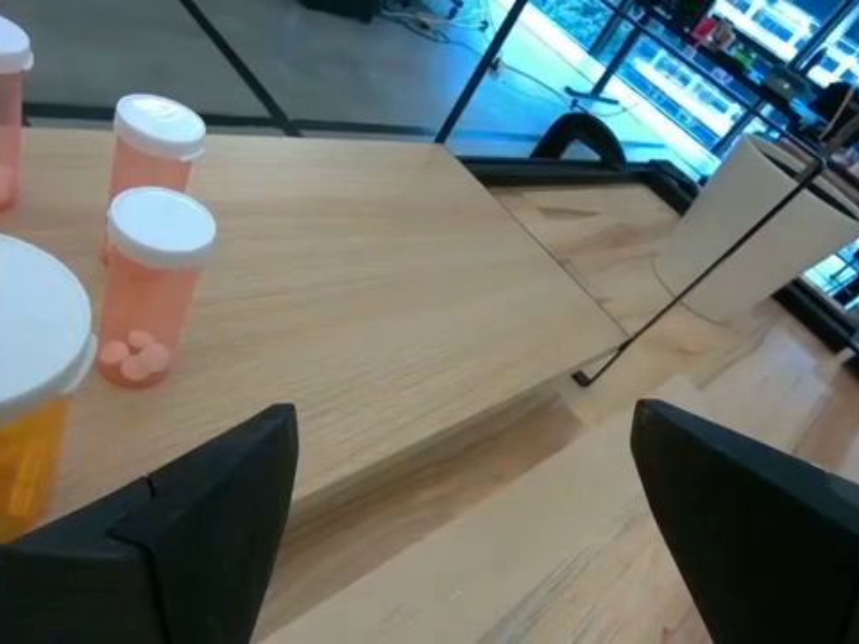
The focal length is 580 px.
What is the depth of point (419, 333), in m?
0.270
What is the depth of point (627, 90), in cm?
360.9
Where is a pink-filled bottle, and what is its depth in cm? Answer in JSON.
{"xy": [161, 224], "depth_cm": 14.9}
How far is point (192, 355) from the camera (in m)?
0.203
